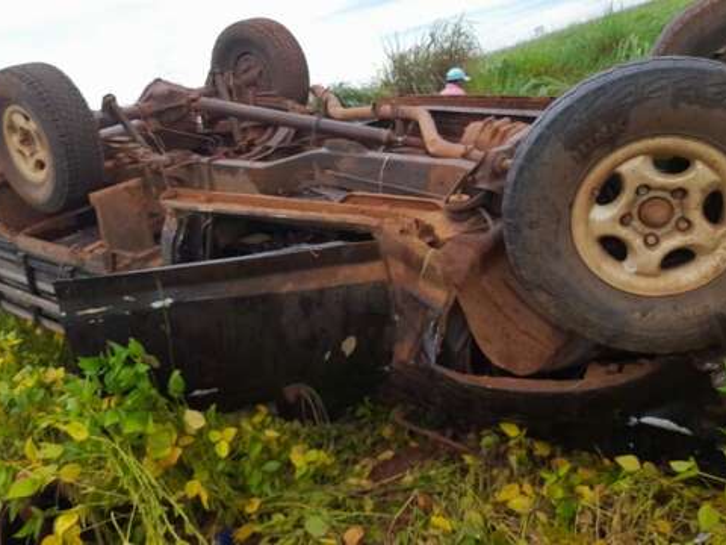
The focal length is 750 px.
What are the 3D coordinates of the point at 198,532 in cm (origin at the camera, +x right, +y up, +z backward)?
(-47, -74, -212)

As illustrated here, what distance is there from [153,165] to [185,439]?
142cm

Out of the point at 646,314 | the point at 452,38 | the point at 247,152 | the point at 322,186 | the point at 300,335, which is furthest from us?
the point at 452,38

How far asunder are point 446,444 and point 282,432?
56 cm

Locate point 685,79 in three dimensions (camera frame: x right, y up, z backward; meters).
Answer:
(0.73, 0.44, -1.76)

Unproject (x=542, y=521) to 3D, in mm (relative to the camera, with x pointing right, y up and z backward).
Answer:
(498, -694, -2132)

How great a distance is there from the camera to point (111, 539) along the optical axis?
2128mm

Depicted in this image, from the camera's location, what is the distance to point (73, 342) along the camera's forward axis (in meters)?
2.28

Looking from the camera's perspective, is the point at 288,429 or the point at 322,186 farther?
the point at 322,186

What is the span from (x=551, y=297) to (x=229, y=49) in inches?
134

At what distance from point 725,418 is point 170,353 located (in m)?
1.57

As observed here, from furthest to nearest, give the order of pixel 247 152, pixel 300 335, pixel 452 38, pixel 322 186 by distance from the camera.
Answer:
pixel 452 38, pixel 247 152, pixel 322 186, pixel 300 335

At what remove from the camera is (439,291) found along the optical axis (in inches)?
80.5

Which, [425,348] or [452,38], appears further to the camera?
[452,38]

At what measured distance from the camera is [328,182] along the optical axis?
2999 millimetres

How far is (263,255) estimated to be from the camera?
2202 mm

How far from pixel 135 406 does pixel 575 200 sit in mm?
1269

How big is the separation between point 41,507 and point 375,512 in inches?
39.3

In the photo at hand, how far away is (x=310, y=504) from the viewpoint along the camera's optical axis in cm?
230

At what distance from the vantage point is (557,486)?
7.16ft

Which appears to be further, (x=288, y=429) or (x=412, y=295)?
(x=288, y=429)

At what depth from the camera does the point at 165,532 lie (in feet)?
7.08

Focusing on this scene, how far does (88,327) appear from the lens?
2268 mm
